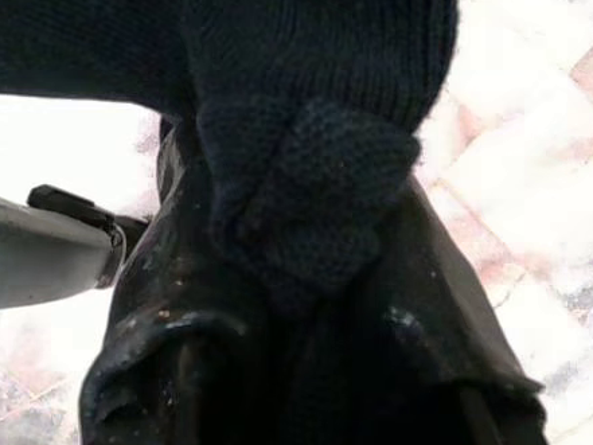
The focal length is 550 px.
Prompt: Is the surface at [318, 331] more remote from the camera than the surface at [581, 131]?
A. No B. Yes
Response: A. No

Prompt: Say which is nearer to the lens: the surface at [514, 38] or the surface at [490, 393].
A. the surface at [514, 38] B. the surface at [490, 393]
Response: B. the surface at [490, 393]

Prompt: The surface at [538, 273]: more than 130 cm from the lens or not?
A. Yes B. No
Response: B. No

